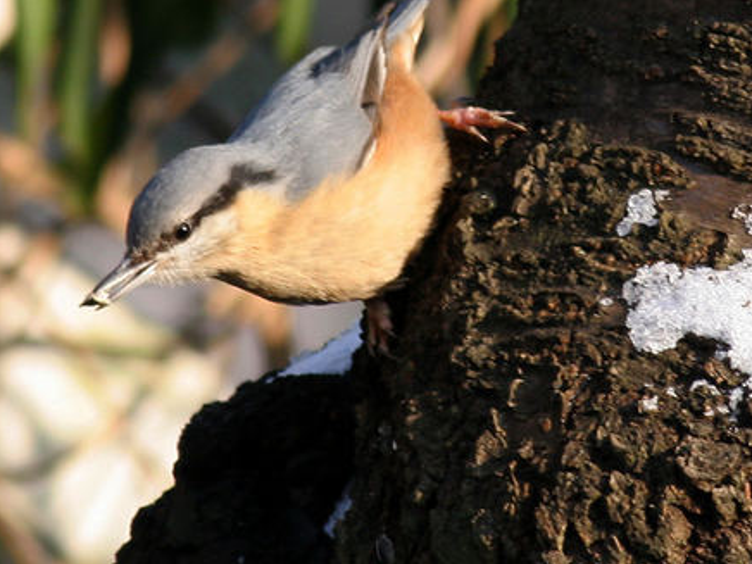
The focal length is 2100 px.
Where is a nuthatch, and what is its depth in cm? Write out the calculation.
Position in the image: (306, 178)
Edge pixels: (88, 306), (426, 95)
Span in pixels = √((426 - 88)² + (306 - 95)²) = 398 px
Real span ≈ 11.3 cm
Distance = focal length · real span / span in pixels = 2100 · 11.3 / 398 = 59.6 cm
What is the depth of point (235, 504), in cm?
57.0
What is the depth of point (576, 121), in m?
0.52
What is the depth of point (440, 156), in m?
0.60
